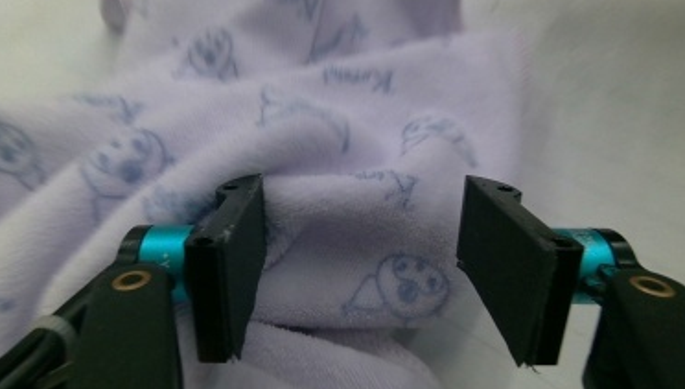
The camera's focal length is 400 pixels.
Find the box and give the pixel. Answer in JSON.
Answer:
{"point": null}
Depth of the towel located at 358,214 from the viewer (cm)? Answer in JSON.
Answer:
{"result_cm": 9.2}
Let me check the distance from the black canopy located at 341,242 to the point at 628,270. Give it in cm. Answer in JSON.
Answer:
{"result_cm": null}
